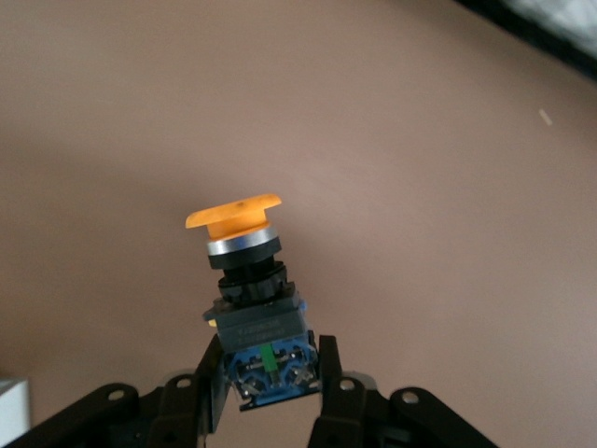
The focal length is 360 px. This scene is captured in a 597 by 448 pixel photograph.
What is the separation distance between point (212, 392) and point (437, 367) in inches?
14.81

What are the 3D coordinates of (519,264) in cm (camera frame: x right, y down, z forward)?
(25.5, 4.6, 41.9)

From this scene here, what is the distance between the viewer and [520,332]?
1.398ft

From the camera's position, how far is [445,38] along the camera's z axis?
1.298 feet

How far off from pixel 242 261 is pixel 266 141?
0.942 ft

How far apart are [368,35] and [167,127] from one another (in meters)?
0.244

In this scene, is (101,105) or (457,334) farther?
(457,334)

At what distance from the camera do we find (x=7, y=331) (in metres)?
0.411

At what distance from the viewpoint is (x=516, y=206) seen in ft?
1.355

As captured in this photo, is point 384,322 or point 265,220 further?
point 384,322

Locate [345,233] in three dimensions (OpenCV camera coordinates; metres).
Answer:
(0.051, 0.009, 0.411)

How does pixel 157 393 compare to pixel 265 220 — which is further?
pixel 265 220

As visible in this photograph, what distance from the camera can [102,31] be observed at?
0.387 metres

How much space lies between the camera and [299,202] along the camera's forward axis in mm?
407

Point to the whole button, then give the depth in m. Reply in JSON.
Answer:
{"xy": [248, 299], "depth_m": 0.137}

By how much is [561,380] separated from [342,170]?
1.203ft

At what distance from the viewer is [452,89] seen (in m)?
0.400

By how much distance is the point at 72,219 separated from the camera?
403 mm
